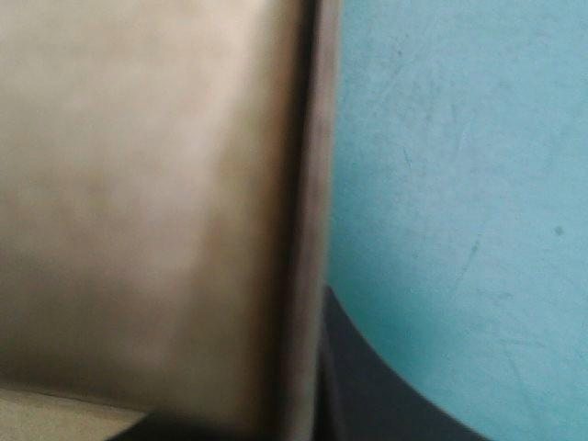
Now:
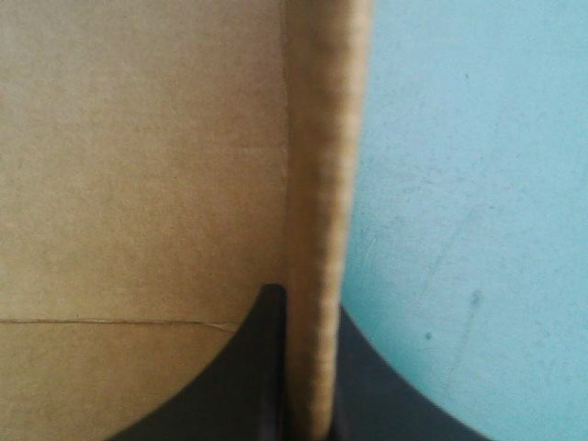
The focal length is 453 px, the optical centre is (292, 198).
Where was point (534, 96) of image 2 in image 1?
out of view
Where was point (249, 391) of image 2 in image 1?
on the gripper
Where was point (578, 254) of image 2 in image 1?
out of view
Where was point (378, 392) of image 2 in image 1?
on the gripper
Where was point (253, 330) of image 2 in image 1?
on the gripper
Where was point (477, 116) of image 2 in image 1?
out of view
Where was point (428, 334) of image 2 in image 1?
[560, 231]
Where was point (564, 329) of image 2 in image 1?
out of view
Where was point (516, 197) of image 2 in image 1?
out of view
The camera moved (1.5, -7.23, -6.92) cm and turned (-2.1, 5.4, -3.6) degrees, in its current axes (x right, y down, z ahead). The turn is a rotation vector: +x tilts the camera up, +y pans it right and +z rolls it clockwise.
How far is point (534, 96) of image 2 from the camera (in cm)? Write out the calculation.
In image 1: out of view, so can't triangulate
Estimated depth ~ 29.7 cm
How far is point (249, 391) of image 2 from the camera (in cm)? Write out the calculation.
In image 1: it moves with the camera, so can't triangulate
Estimated depth ~ 7.2 cm
